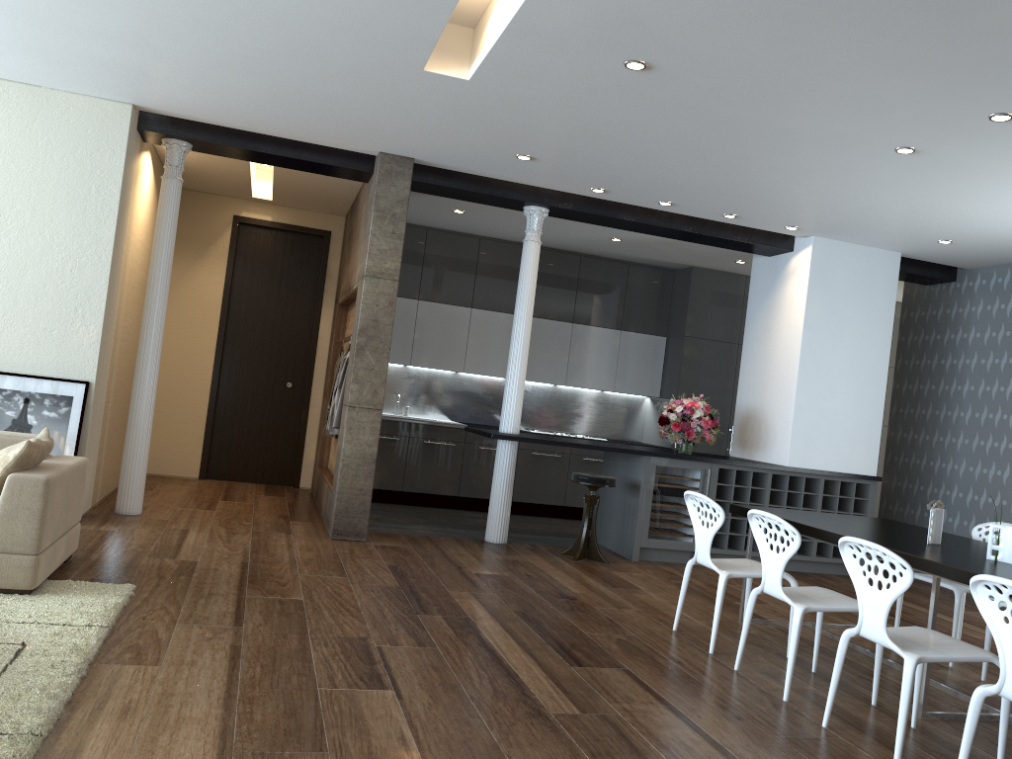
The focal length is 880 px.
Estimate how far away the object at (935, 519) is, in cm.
466.7
